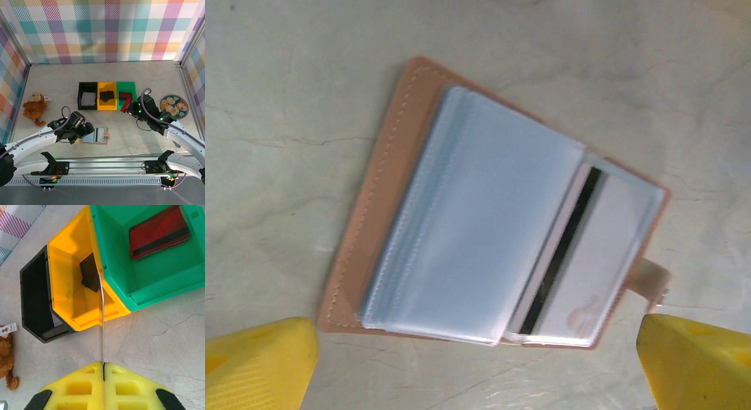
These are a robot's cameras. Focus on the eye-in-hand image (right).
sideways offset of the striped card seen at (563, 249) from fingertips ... Right: 4.1 centimetres.
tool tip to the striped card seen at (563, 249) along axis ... 6.3 centimetres.
